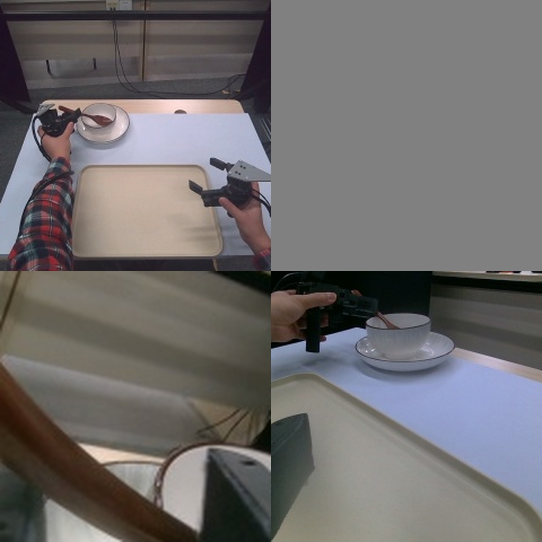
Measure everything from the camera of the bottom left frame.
Q1. Can you measure the point at [236, 316] to the brown wooden spoon at [37, 444]?
A1. about 1.67 m

Q2. Which one's nearer, the brown wooden spoon at [37, 444] or the point at [153, 384]?
A2. the brown wooden spoon at [37, 444]

Q3. From the point at [153, 310], how far is the point at [137, 428]?
A3. about 0.50 m

Q4. Find the depth of the point at [236, 316].
A4. about 1.68 m

Q5. Is the gap between the camera and the point at [153, 310] smaller than 2 m? (yes/no)
A5. yes

Q6. Next: the point at [140, 341] or the point at [195, 451], which is closer to the camera?
A6. the point at [195, 451]

